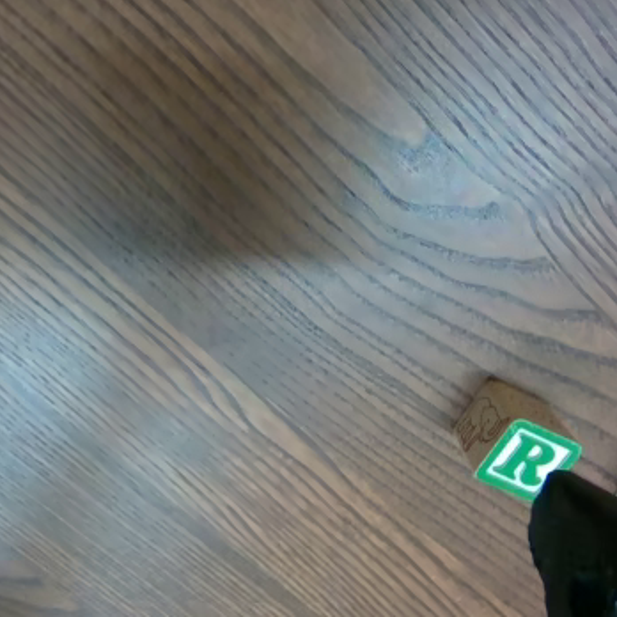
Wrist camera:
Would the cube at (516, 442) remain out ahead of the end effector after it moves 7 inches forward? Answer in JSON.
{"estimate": false}
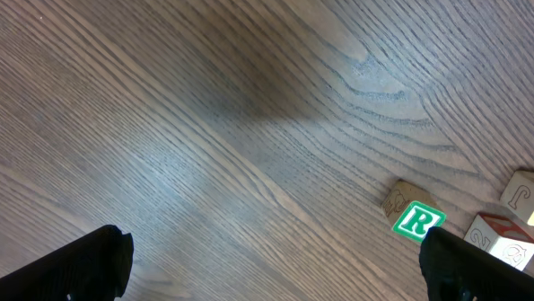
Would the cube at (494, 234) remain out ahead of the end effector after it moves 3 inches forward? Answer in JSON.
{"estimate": true}
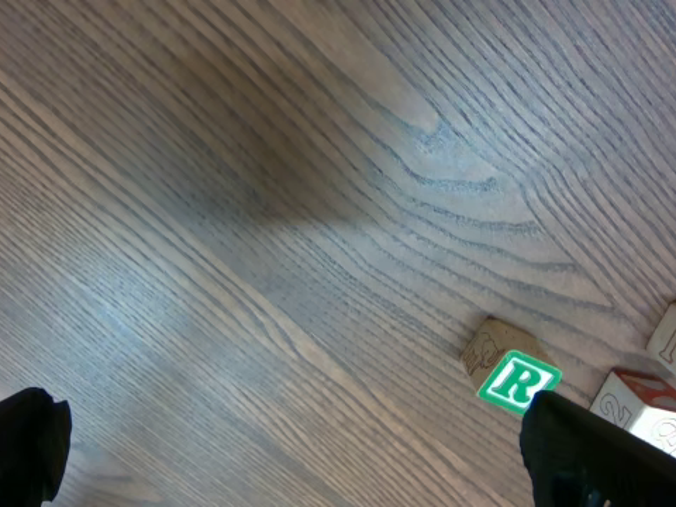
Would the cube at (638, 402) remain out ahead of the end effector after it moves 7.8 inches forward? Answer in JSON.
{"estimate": false}
